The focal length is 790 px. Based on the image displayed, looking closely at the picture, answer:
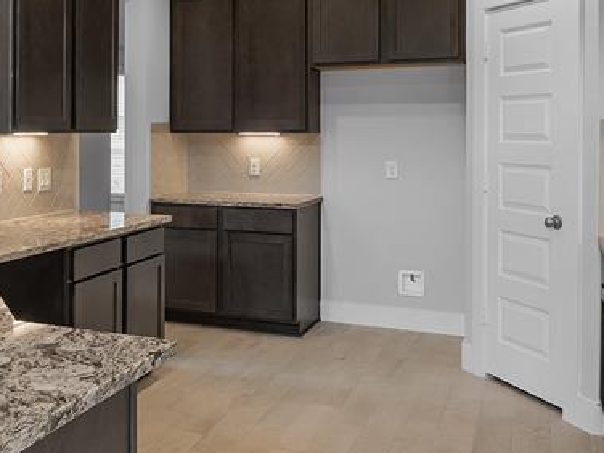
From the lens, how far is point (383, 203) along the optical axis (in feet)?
19.0

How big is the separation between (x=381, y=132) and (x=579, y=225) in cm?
199

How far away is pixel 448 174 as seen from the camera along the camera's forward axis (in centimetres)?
561

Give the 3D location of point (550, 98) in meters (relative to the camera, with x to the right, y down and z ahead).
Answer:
(1.19, -0.65, 4.12)

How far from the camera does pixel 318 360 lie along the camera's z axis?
4.95 meters

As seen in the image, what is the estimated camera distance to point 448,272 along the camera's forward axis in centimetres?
568

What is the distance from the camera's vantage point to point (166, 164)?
5768 millimetres

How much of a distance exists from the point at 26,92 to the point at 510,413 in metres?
2.80

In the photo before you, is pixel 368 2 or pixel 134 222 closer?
pixel 134 222

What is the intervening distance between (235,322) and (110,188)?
1980 millimetres

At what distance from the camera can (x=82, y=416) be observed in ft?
5.21

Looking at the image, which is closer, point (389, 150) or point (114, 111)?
point (114, 111)

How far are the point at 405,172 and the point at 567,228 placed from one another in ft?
5.81

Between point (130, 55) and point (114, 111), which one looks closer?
point (114, 111)

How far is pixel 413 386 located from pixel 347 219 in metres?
1.63

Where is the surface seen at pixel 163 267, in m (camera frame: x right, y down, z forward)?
(-0.81, 0.23, 4.52)

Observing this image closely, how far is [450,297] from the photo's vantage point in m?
5.70

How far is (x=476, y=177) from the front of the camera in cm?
467

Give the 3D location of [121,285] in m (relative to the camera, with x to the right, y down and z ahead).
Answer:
(-0.94, 0.30, 4.03)

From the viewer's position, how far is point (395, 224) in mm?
5768

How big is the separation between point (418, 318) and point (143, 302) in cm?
222
